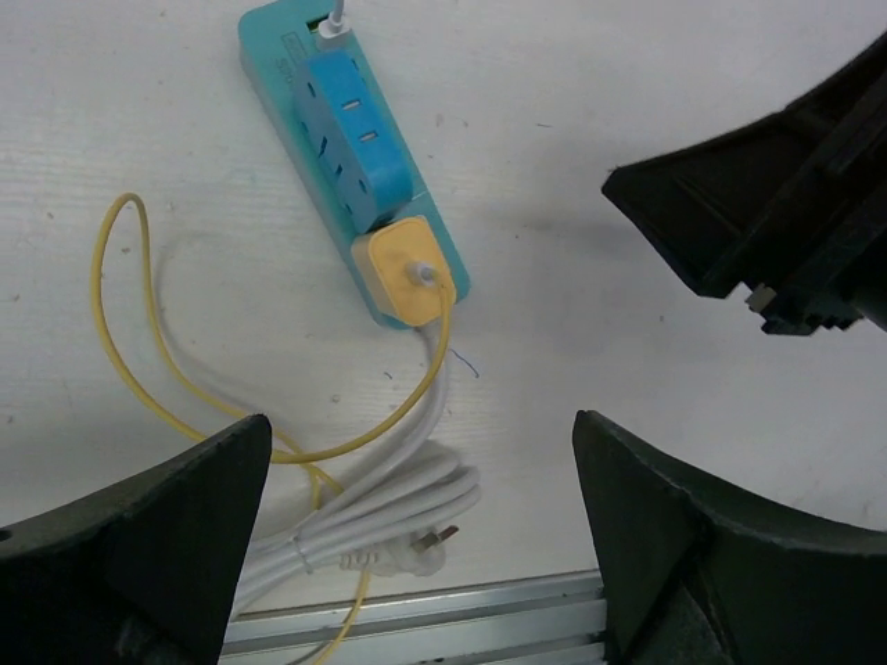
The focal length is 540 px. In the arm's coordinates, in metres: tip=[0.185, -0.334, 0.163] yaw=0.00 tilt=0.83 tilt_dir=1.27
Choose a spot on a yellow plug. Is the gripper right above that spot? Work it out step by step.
Yellow plug: pixel (395, 255)
Where the gripper would land: (349, 366)
Error right in the picture ~ 0.008 m
Error up in the picture ~ 0.052 m
Picture right, in the arm's axes = (cos(yaw), sin(yaw)) = (cos(0.00), sin(0.00)) = (1.000, 0.000)
Picture up, in the arm's axes = (-sin(yaw), cos(yaw)) = (0.000, 1.000)
Move = error right * picture right + error up * picture up = 0.008 * (1.000, 0.000) + 0.052 * (0.000, 1.000) = (0.008, 0.052) m
Goal = tip + move = (0.185, -0.334) + (0.008, 0.052) = (0.193, -0.282) m
Length of the move = sqrt(0.008**2 + 0.052**2) = 0.053 m
Lined up (within 0.02 m)? 0.053 >= 0.02, so no
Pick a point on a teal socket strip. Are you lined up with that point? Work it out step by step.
Teal socket strip: pixel (279, 40)
Where the gripper would land: (349, 366)
Error right in the picture ~ -0.034 m
Error up in the picture ~ 0.150 m
Picture right, in the arm's axes = (cos(yaw), sin(yaw)) = (cos(0.00), sin(0.00)) = (1.000, 0.000)
Picture up, in the arm's axes = (-sin(yaw), cos(yaw)) = (0.000, 1.000)
Move = error right * picture right + error up * picture up = -0.034 * (1.000, 0.000) + 0.150 * (0.000, 1.000) = (-0.034, 0.150) m
Goal = tip + move = (0.185, -0.334) + (-0.034, 0.150) = (0.151, -0.184) m
Length of the move = sqrt((-0.034)**2 + 0.150**2) = 0.154 m
Lined up (within 0.02 m)? 0.154 >= 0.02, so no
